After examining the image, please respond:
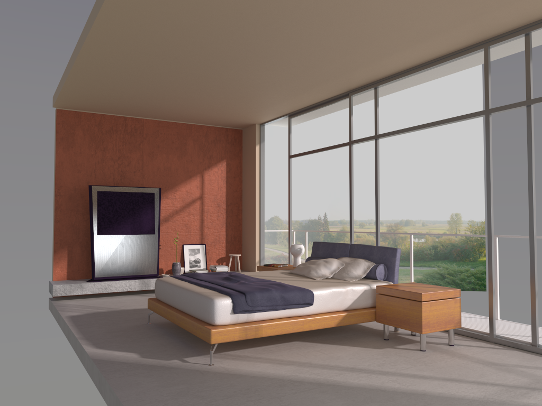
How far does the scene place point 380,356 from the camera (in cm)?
433

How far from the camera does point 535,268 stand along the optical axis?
4.49 meters

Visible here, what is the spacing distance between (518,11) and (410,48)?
3.82 ft

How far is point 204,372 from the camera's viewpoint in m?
3.87

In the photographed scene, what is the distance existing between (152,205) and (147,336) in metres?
3.50

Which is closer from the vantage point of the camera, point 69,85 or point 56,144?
point 69,85

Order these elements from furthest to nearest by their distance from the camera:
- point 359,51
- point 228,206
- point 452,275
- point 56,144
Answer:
1. point 452,275
2. point 228,206
3. point 56,144
4. point 359,51

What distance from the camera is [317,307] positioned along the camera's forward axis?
471 centimetres

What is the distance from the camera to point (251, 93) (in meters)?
6.98

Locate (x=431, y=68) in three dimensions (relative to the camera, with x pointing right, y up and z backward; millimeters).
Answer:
(1923, 1612, -5639)

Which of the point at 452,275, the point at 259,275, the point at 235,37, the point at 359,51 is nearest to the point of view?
the point at 235,37

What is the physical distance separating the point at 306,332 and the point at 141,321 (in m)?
2.12

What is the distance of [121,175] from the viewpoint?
836 cm

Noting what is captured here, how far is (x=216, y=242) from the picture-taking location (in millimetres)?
9241

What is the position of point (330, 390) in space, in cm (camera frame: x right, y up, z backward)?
(43, -138, -346)

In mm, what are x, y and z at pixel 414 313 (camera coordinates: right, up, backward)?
(1382, -1065, -4531)

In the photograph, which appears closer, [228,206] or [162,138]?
[162,138]

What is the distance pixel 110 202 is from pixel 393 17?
215 inches

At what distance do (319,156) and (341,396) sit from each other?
23.0 metres

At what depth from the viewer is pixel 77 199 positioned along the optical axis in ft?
26.2

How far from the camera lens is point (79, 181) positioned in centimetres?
801

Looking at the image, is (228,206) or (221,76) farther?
(228,206)

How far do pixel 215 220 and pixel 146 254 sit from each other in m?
1.66
